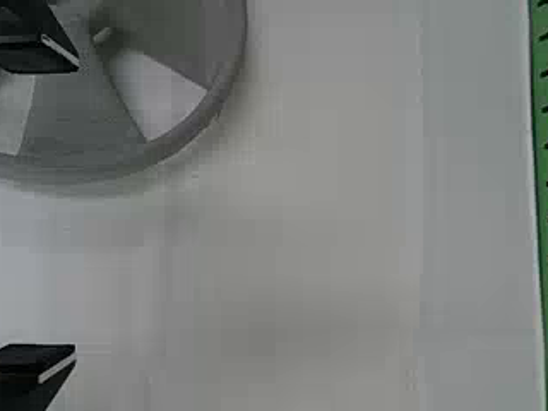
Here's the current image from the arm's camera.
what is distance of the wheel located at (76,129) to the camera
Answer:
Depth: 0.273 m.
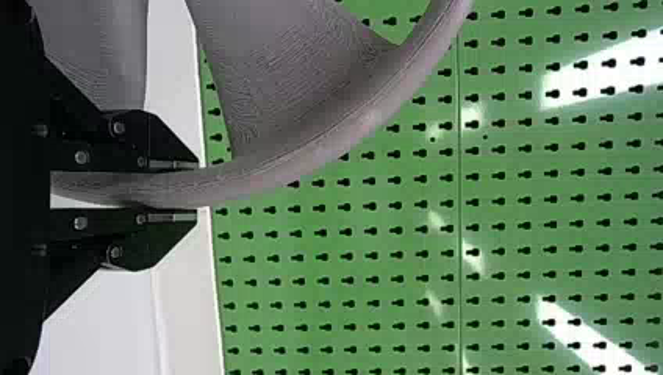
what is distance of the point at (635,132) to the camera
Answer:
Depth: 0.625 m.
